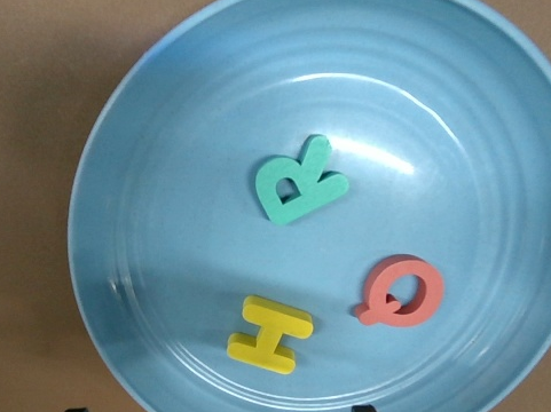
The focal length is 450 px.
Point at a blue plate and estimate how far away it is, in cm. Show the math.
Pixel: (168, 180)
Endpoints: (143, 407), (519, 32)
Size in the image = √((519 − 143)² + (407 − 32)²) = 531 px
True size ≈ 19.4 cm
Distance = focal length × true size / size in the image = 450 × 19.4 / 531 = 16.4 cm
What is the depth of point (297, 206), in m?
0.17
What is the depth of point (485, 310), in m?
0.19
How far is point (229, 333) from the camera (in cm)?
19.8
